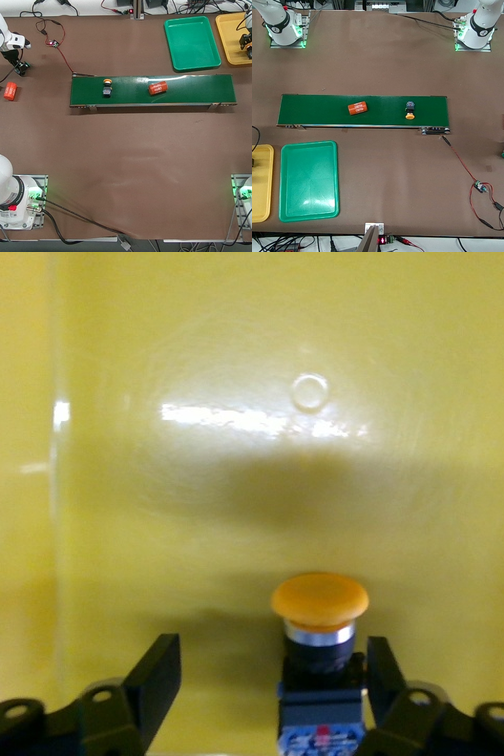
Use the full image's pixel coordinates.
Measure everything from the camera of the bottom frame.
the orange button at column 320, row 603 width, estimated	4cm
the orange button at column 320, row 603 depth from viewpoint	16cm
